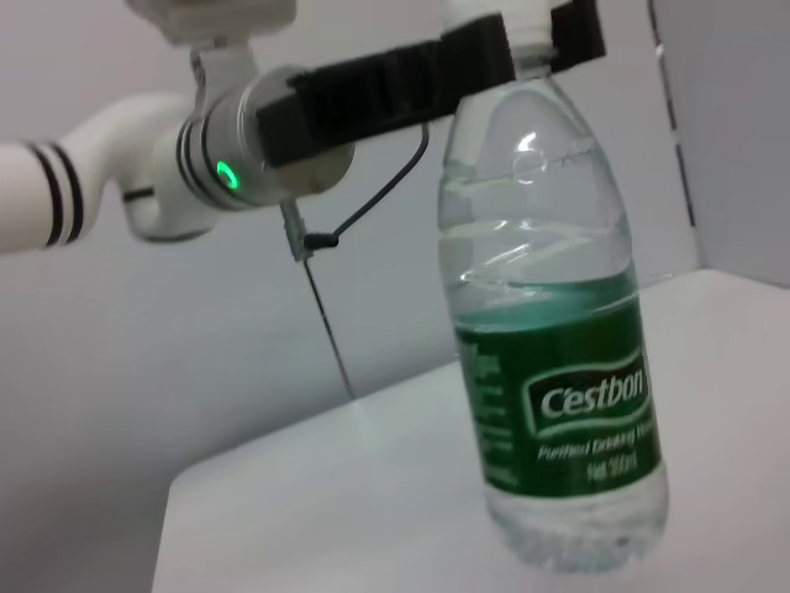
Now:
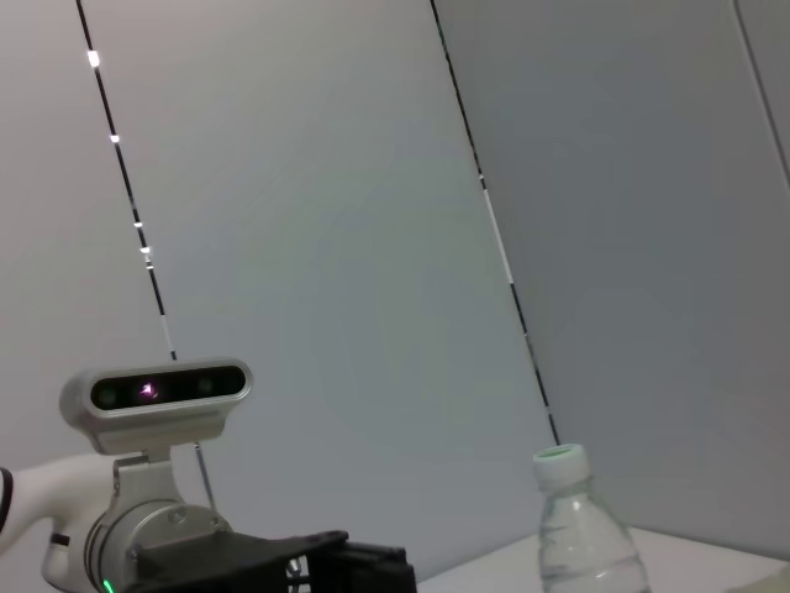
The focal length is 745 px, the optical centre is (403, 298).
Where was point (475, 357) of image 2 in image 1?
[593, 91]
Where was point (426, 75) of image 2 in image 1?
out of view
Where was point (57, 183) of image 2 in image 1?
out of view
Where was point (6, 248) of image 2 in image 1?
out of view
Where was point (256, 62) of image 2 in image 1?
out of view
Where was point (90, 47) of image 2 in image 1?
out of view
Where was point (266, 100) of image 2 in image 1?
out of view
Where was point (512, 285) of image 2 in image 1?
out of view
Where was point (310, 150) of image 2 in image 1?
out of view
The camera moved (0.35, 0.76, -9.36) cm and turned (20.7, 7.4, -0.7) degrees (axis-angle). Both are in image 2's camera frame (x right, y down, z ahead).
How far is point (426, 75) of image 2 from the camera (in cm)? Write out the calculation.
Same point in image 1: out of view, so can't triangulate
Estimated depth ≈ 92.0 cm
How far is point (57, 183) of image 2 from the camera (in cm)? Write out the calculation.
Same point in image 1: out of view, so can't triangulate
Estimated depth ≈ 78.5 cm
